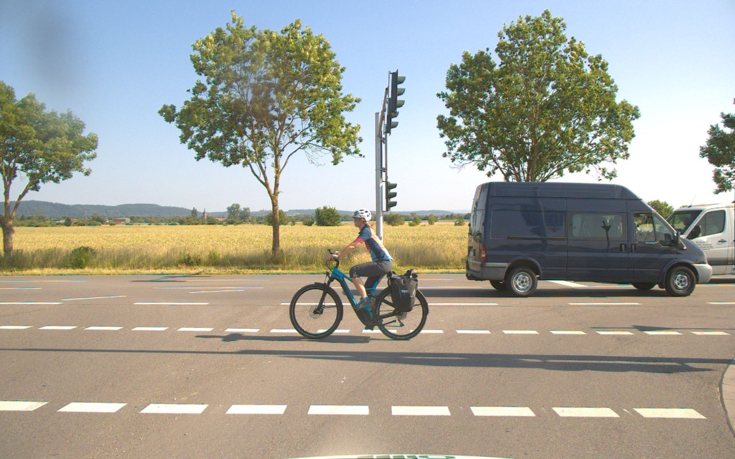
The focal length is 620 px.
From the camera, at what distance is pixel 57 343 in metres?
7.99

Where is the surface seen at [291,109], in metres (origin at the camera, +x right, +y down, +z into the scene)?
(-4.05, -5.47, 30.46)

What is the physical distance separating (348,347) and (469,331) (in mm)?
2079

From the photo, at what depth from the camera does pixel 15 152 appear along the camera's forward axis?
3679 cm

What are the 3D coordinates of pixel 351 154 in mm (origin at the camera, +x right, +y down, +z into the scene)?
(-1206, -3785, 34577)

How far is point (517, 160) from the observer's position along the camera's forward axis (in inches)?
1371

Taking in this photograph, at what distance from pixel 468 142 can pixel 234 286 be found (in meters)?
24.1

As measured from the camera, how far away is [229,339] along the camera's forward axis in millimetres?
8469

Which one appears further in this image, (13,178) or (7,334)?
(13,178)

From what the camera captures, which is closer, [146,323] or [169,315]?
[146,323]

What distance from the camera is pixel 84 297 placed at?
13.9 meters

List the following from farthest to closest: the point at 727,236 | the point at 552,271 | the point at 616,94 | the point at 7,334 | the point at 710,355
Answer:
the point at 616,94 > the point at 727,236 > the point at 552,271 > the point at 7,334 > the point at 710,355

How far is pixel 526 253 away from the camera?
14.2m

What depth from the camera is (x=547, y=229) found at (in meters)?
14.4

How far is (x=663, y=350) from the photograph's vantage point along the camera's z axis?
7714 mm

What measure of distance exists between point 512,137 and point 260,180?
534 inches

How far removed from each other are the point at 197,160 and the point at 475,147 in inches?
654

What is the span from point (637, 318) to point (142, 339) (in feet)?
26.1

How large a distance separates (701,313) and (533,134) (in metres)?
22.0

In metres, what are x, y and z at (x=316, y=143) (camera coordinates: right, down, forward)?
(-2.99, -4.14, 32.62)

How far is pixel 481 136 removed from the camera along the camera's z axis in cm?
3441

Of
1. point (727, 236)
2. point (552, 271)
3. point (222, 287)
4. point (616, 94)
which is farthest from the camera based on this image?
point (616, 94)
